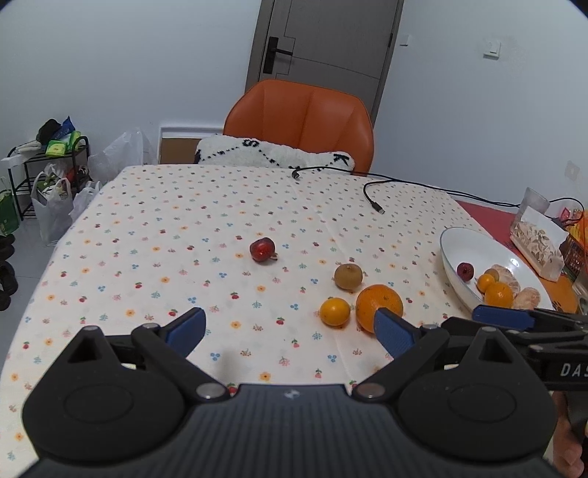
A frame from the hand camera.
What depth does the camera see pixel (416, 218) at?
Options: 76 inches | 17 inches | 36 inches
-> 17 inches
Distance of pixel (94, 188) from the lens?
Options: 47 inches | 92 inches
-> 47 inches
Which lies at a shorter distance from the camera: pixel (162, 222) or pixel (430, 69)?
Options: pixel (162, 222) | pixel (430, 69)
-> pixel (162, 222)
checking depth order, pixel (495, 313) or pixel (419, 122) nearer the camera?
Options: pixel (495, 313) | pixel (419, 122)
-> pixel (495, 313)
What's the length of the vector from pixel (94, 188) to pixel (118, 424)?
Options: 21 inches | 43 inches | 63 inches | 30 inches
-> 63 inches
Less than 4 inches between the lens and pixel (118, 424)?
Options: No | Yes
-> Yes
